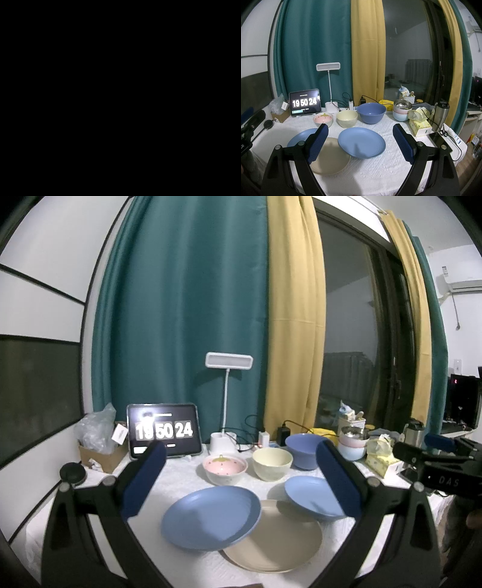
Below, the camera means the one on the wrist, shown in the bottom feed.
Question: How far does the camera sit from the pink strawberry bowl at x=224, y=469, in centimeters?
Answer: 50.4

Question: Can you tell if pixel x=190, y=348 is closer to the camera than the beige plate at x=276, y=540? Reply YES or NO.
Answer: NO

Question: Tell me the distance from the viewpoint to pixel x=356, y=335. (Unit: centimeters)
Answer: 115.1

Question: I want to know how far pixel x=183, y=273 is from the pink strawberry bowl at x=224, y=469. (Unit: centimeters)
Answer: 68.8

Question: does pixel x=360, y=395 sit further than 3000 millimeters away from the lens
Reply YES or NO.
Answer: NO

